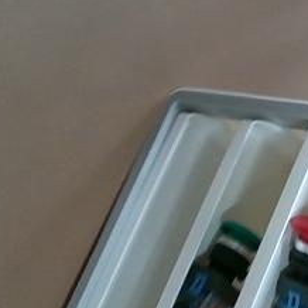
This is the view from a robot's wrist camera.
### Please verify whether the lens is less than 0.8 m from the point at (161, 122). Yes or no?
yes

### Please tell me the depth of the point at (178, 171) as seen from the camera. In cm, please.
roughly 44.5 cm

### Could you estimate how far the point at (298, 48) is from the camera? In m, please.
roughly 0.582 m

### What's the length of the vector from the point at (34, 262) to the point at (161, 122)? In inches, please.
roughly 5.6 in

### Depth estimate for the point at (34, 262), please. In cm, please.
roughly 40.4 cm

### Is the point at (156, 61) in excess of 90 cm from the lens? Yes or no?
no

